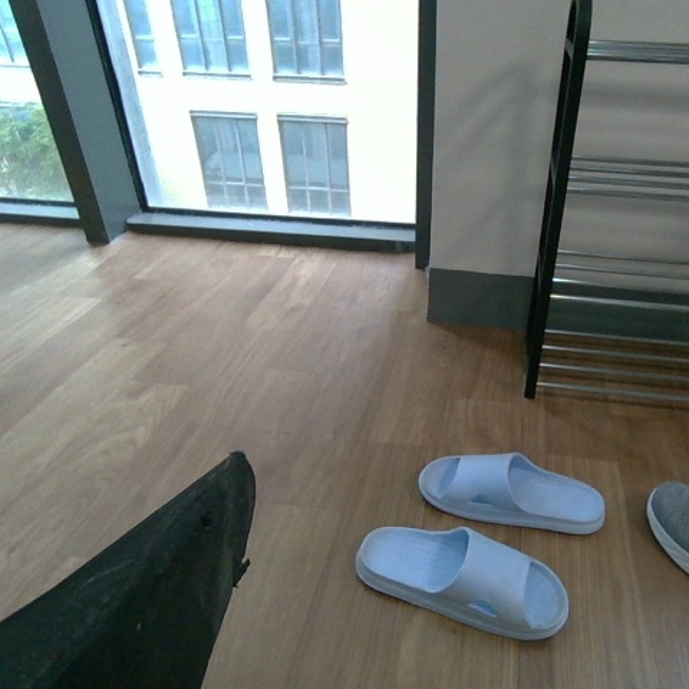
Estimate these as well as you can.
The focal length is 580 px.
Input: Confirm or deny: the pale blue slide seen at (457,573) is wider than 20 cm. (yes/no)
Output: No.
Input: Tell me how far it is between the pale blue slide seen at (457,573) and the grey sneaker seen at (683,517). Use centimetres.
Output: 28.7 cm.
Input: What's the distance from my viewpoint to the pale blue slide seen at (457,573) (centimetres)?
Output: 59.6 cm.
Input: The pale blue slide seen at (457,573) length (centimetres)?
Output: 22.4 cm.
